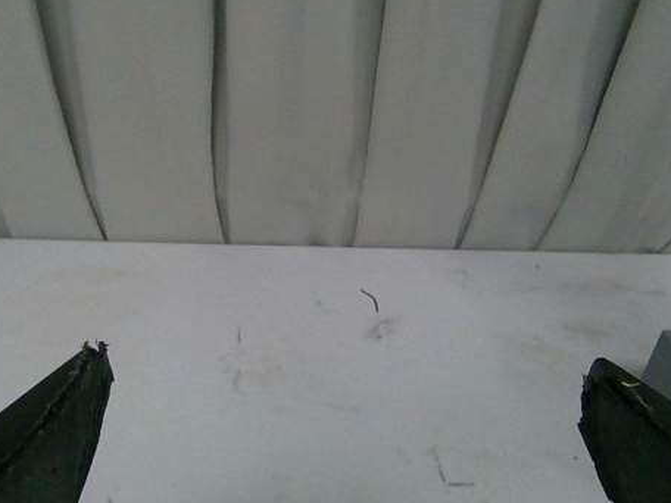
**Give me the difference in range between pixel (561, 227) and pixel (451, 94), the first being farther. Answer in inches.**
5 in more distance.

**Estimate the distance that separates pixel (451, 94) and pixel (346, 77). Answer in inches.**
Roughly 4 in in a straight line.

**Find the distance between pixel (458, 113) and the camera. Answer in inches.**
About 20 in.

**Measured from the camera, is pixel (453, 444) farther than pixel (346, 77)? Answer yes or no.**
no

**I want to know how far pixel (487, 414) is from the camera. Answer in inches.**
Close to 17 in.

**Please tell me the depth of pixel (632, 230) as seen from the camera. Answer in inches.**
Depth: 25 in.

